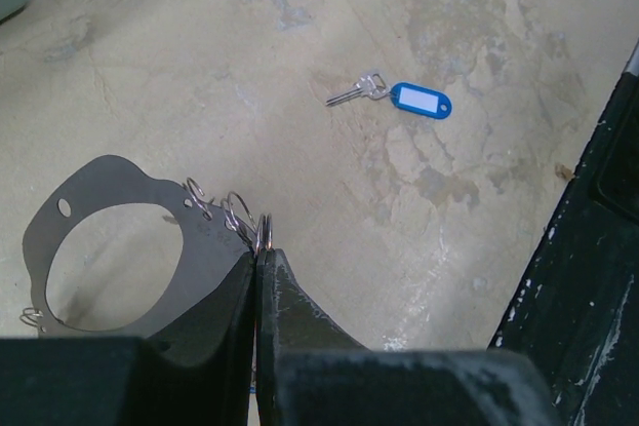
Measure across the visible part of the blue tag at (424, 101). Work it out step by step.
True span ≈ 4.9 cm
Edges: (391, 92), (451, 109)
Span in pixels = √((451 - 391)² + (109 - 92)²) = 62 px
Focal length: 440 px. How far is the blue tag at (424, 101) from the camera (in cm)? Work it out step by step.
Depth = focal length × true span / span in pixels = 440 × 4.9 / 62 = 34.8 cm
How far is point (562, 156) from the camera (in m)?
0.340
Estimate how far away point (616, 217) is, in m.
0.323
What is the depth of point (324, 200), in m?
0.303
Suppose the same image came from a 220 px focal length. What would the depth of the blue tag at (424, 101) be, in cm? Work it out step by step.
Depth = focal length × true span / span in pixels = 220 × 4.9 / 62 = 17.4 cm
